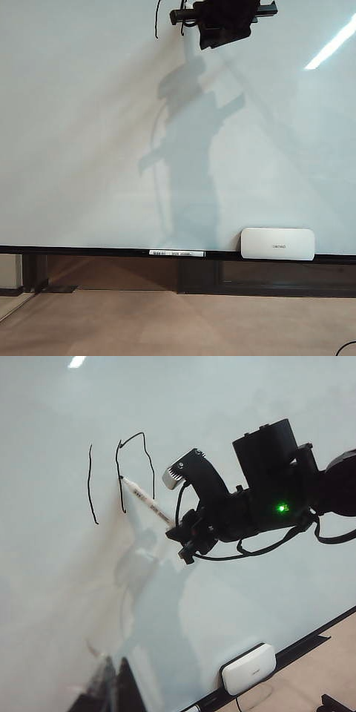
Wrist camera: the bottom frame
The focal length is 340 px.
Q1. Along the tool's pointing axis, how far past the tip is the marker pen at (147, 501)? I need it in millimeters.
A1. 421mm.

